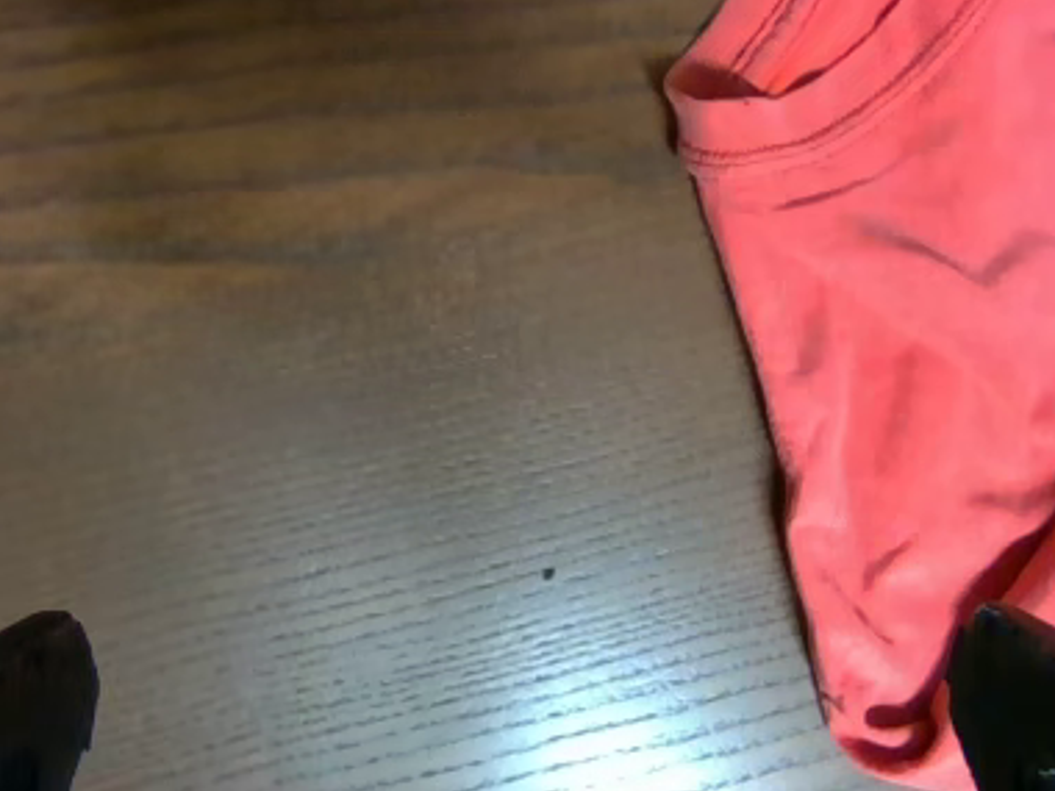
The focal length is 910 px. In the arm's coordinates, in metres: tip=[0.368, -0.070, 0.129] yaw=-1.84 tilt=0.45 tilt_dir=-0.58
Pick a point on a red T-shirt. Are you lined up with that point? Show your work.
Red T-shirt: pixel (1039, 76)
Where the gripper would land: (441, 453)
Error right in the image ≈ 0.163 m
Error up in the image ≈ 0.102 m
Image right, in the arm's axes = (cos(yaw), sin(yaw)) = (cos(-1.84), sin(-1.84)) = (-0.266, -0.964)
Image up, in the arm's axes = (-sin(yaw), cos(yaw)) = (0.964, -0.266)
Move = error right · image right + error up · image up = 0.163 · (-0.266, -0.964) + 0.102 · (0.964, -0.266) = (0.055, -0.184) m
New position = tip + move = (0.368, -0.070) + (0.055, -0.184) = (0.423, -0.254) m
Length of the move = √(0.055² + (-0.184)²) = 0.192 m
Lined up (within 0.02 m)? 0.192 ≥ 0.02, so no
